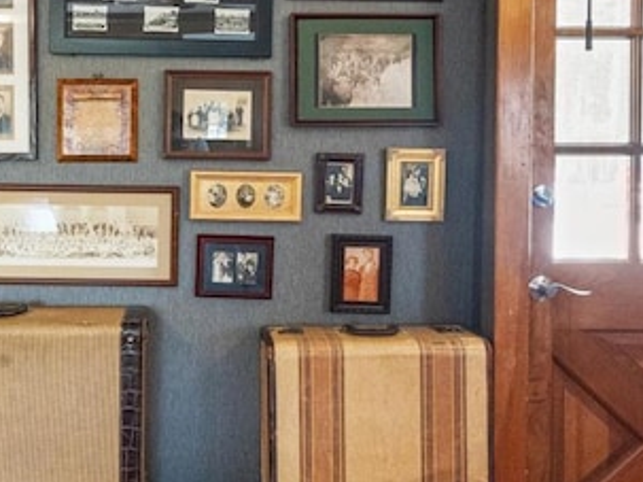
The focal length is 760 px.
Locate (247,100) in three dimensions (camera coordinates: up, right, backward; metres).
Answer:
(0.37, -0.19, -1.95)

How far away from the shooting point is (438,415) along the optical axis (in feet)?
6.32

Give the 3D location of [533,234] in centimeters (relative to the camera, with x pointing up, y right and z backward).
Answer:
(3, 58, -229)

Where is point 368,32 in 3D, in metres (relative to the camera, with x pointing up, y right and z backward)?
(0.54, 0.12, -1.99)

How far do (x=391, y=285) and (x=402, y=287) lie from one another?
3cm

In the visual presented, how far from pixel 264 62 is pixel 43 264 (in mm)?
786

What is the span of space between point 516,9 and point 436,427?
102 centimetres

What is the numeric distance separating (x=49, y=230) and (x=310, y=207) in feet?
2.26

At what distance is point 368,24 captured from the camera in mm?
1982

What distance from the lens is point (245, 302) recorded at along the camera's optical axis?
2027 millimetres

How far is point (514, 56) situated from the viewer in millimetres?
1919

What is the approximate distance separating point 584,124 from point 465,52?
46 centimetres

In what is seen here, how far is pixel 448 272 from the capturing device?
212cm

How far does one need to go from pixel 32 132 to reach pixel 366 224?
0.91 m

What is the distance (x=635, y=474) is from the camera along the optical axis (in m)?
2.41

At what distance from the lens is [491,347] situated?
6.51 feet

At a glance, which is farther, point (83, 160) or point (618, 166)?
point (618, 166)

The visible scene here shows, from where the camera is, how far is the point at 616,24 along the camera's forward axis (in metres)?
2.27

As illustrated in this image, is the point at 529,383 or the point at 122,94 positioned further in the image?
the point at 529,383

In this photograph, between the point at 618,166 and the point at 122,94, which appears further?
the point at 618,166

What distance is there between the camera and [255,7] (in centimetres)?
192
